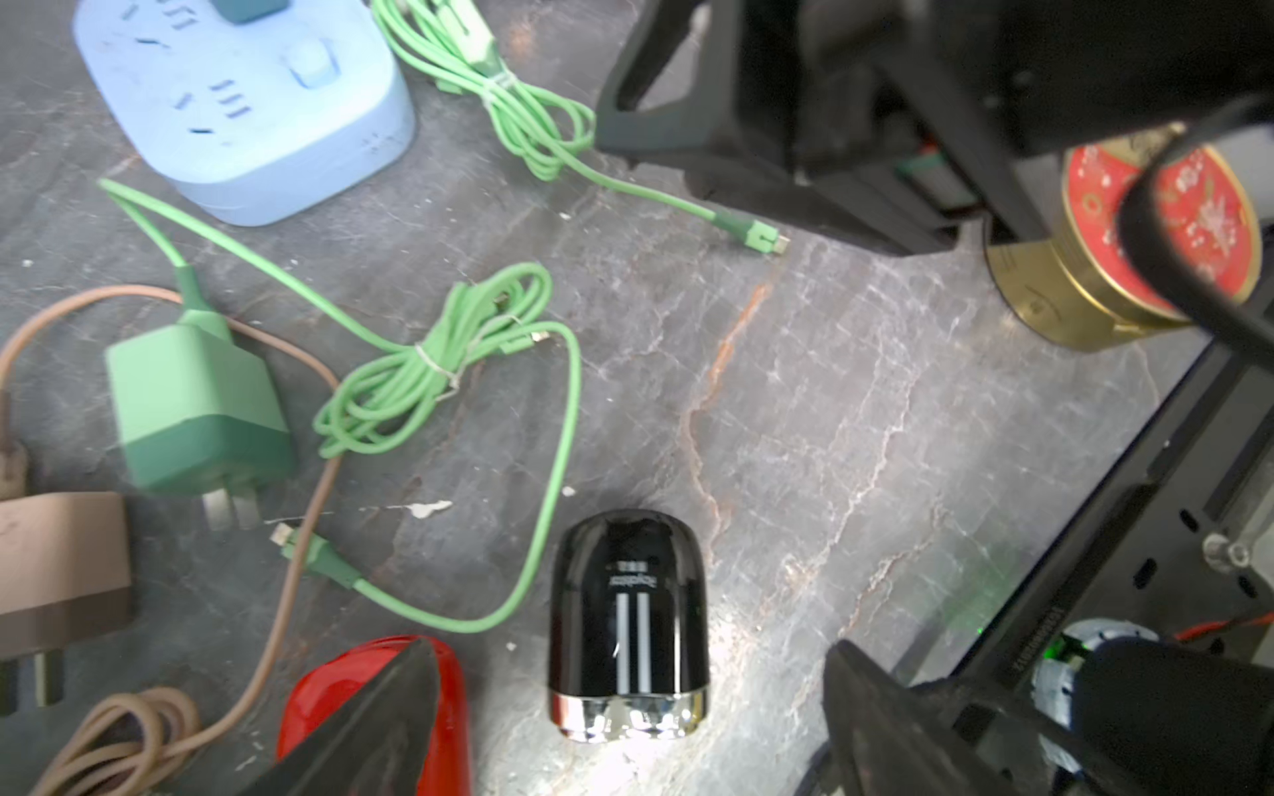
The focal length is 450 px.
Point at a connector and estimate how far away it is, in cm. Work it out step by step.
Location: (754, 233)
Edges: (715, 216), (786, 247)
Apparent size = sqrt((786 - 715)^2 + (247 - 216)^2) = 77 px
Real size ≈ 3.8 cm
Distance = focal length * real size / apparent size = 450 * 3.8 / 77 = 22.2 cm
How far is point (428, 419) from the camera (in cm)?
18.3
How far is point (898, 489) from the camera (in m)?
0.201
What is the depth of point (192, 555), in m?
0.164
